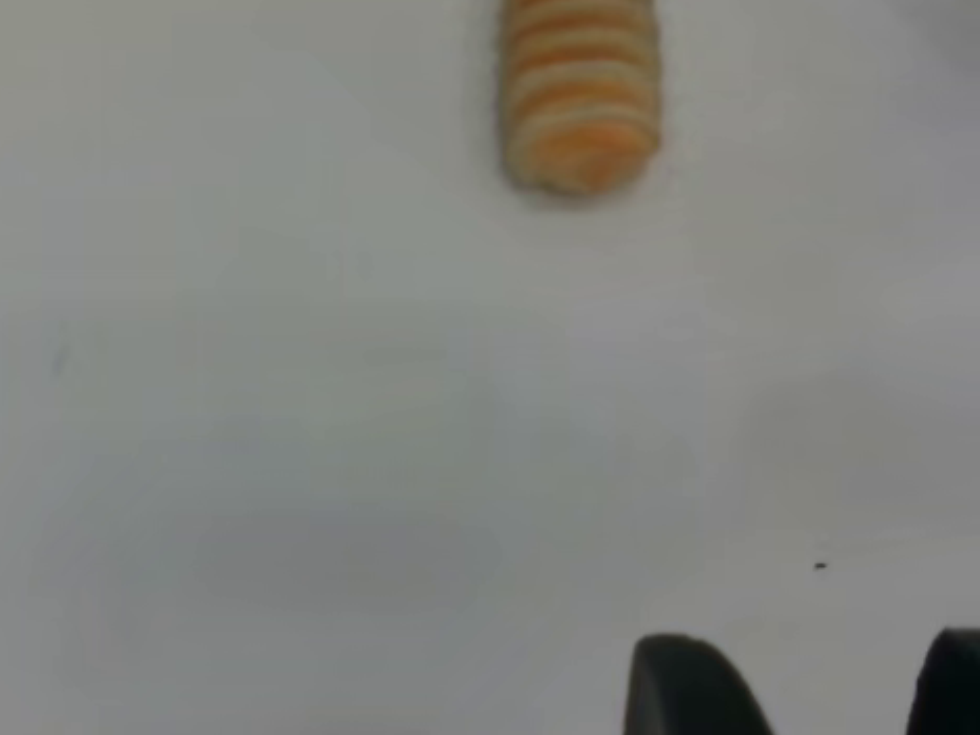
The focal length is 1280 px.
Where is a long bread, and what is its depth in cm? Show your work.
Position in the image: (585, 51)
Edge pixels: (499, 58), (660, 58)
Apparent size = 660 - 499 = 161 px
True size ≈ 6.5 cm
Depth = focal length × true size / apparent size = 1280 × 6.5 / 161 = 51.7 cm
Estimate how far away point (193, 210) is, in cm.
53.4
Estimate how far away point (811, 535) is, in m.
0.465
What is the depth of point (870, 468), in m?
0.476
